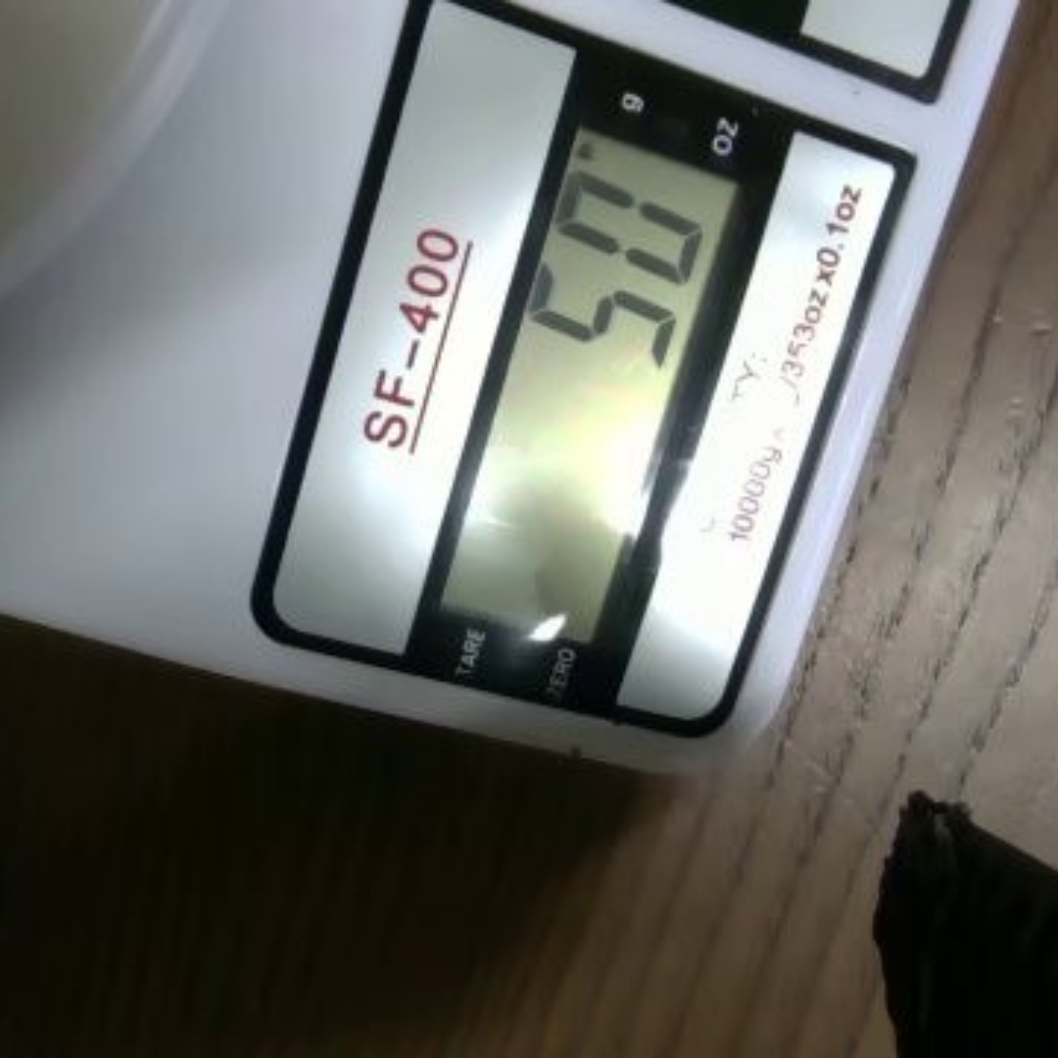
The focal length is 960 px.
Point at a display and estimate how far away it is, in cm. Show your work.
Location: (639, 218)
Endpoints: (520, 627), (660, 157)
Apparent span = √((660 − 520)² + (627 − 157)²) = 490 px
Physical span ≈ 5.2 cm
Depth = focal length × physical span ÷ apparent span = 960 × 5.2 ÷ 490 = 10.2 cm
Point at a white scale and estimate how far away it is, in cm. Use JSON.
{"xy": [398, 436], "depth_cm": 9.9}
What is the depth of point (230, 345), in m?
0.096
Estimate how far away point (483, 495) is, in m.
0.102
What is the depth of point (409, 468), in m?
0.100
